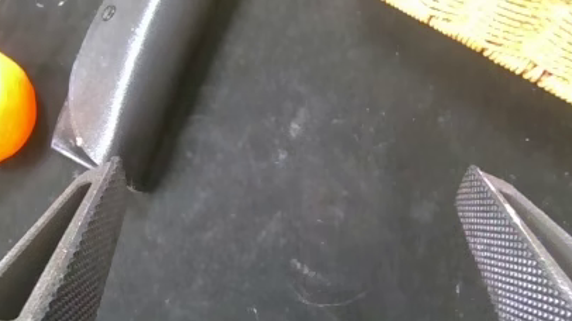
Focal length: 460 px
The camera sees the surface at (x=68, y=161) at a depth of 27.4 cm.
The distance from the camera to the surface at (x=299, y=266) is 23.3 cm.
The surface at (x=481, y=303) has a depth from the camera of 21.2 cm.
In this photo, of the surface at (x=548, y=296) and the surface at (x=434, y=131), the more distant one is the surface at (x=434, y=131).
The straight-line distance between the surface at (x=351, y=235) and the surface at (x=481, y=303) is 6.7 cm.
The surface at (x=351, y=235) sits 23.3 cm from the camera.
The camera sees the surface at (x=351, y=106) at a depth of 25.4 cm.
